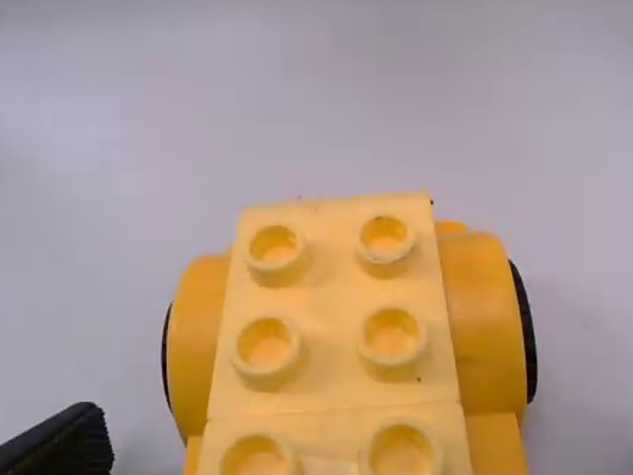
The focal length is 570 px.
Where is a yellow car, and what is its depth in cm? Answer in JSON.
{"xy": [332, 369], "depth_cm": 7.0}
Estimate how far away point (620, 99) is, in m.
0.163
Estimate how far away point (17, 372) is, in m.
0.120
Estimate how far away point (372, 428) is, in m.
0.064
